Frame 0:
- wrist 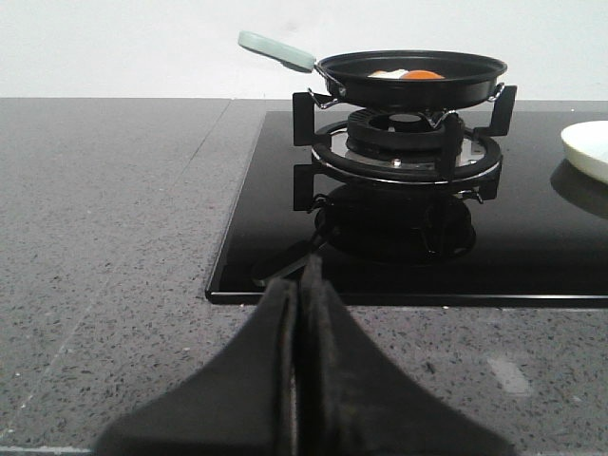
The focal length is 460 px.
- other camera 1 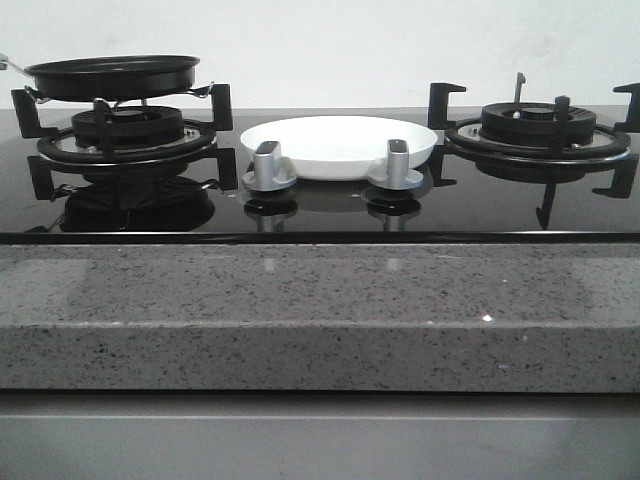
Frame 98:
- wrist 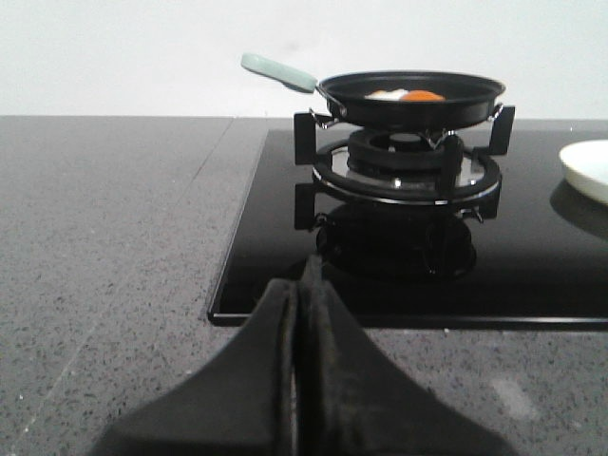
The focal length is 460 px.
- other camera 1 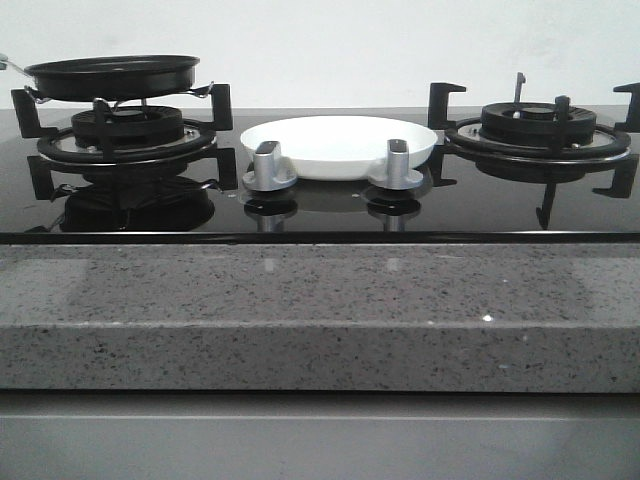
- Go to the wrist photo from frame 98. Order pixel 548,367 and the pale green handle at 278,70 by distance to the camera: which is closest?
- pixel 548,367
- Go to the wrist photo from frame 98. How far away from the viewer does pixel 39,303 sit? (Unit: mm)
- It's roughly 270 millimetres from the lens.
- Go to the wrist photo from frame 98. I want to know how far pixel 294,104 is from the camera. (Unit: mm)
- That's 717 millimetres.
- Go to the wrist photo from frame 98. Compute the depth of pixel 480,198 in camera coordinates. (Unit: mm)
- Roughly 404 millimetres.
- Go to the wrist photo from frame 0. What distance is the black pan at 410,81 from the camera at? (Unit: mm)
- The black pan at 410,81 sits about 351 millimetres away.
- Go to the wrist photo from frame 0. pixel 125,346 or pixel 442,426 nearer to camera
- That's pixel 442,426.
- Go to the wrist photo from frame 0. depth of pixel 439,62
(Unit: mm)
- Around 486 millimetres.
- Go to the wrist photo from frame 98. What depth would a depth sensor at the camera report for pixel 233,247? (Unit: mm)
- The depth is 328 millimetres.
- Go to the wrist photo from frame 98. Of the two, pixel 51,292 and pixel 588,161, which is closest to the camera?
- I'd say pixel 51,292.
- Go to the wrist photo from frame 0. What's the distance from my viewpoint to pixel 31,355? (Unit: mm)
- Roughly 214 millimetres from the viewpoint.
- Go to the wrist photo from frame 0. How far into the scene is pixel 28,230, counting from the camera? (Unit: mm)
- It's about 326 millimetres away.
